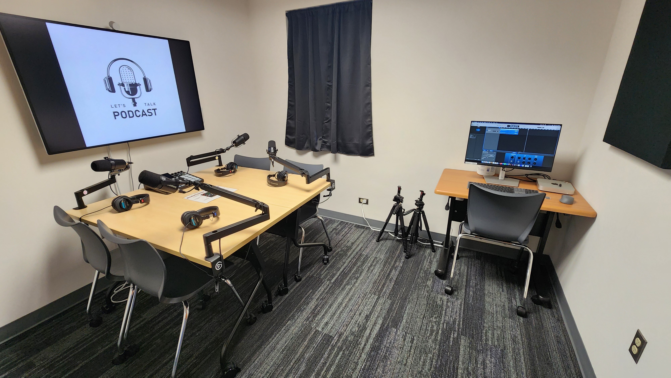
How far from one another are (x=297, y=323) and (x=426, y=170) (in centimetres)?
190

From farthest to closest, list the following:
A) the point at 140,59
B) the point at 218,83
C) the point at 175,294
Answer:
the point at 218,83 > the point at 140,59 > the point at 175,294

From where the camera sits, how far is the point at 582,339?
1661mm

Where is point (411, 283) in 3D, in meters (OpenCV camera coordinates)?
(0.66, 0.82, 2.35)

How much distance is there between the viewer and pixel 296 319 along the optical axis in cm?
198

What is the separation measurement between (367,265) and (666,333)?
72.1 inches

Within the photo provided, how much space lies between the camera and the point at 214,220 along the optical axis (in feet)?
5.58

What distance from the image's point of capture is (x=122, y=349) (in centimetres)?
165

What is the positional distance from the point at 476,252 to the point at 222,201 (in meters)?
2.49

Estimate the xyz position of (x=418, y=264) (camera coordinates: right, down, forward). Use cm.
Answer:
(80, 73, 260)

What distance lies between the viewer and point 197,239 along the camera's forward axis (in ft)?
4.88

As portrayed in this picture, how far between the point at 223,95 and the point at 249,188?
60.0 inches

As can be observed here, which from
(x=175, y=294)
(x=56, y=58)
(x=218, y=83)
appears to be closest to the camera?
(x=175, y=294)

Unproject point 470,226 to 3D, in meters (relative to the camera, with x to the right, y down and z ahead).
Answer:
(1.05, 0.29, 2.12)

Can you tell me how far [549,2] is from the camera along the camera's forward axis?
2064 mm

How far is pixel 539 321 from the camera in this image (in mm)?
1951

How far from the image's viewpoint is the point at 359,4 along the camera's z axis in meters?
2.65

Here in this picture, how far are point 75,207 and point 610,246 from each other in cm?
362

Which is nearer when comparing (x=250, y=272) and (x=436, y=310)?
(x=436, y=310)

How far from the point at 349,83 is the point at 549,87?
177 centimetres

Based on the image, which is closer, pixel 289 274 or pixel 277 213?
pixel 277 213

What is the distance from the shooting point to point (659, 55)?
135 centimetres

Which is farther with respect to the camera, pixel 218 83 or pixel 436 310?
pixel 218 83
